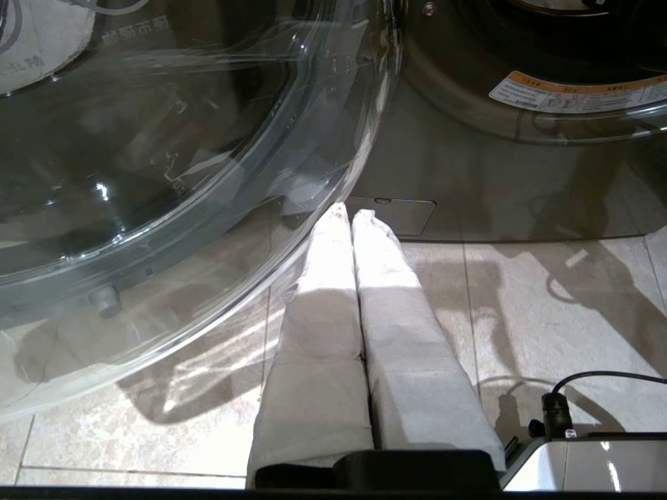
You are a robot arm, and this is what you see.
the surface at (613, 159) range from camera	60.3 centimetres
nearest to cam (the surface at (548, 361)|the surface at (625, 142))	The surface at (625, 142)
true distance the surface at (625, 142) to the surface at (192, 433)	69.4 centimetres
the surface at (646, 261) distance from the surface at (535, 360)	28.8 centimetres
estimated depth of the surface at (646, 261)	82.1 centimetres
the surface at (192, 433) distance from viewpoint	65.3 centimetres
the surface at (535, 360) depth value	73.4 centimetres
the surface at (547, 111) camera range	55.0 centimetres
